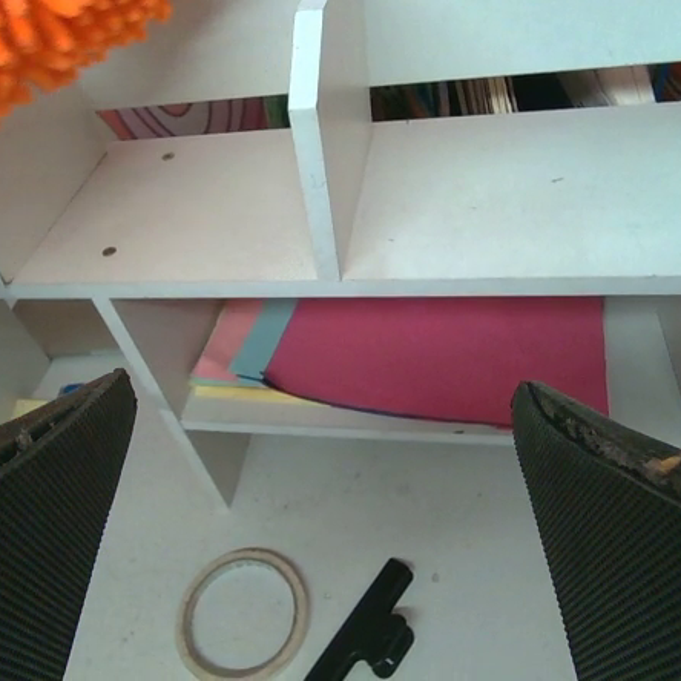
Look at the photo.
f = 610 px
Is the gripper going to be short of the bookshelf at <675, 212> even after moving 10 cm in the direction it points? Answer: Yes
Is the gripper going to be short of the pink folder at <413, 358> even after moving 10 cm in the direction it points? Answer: Yes
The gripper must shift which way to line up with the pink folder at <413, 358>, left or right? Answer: Right
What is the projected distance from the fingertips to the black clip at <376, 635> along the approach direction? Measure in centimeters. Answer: Approx. 1.2 cm
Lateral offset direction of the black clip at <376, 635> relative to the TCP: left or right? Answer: Right
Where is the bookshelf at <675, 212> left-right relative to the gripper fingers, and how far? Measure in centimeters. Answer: Right 16.2 cm
